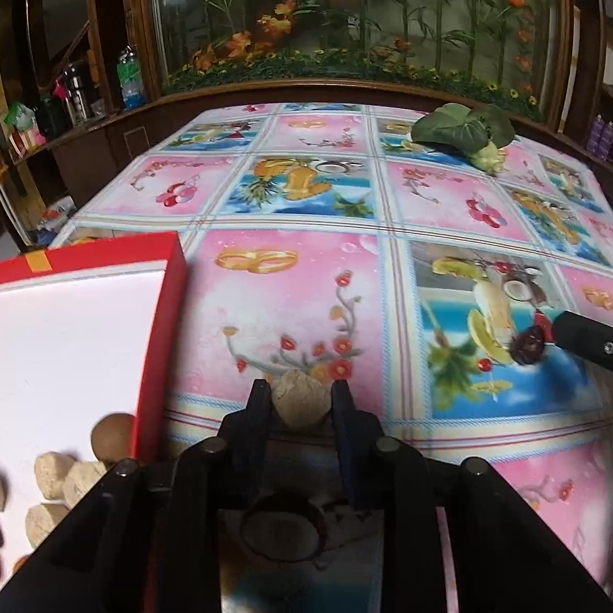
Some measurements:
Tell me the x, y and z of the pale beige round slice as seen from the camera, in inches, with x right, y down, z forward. (0.0, 1.4, 4.4)
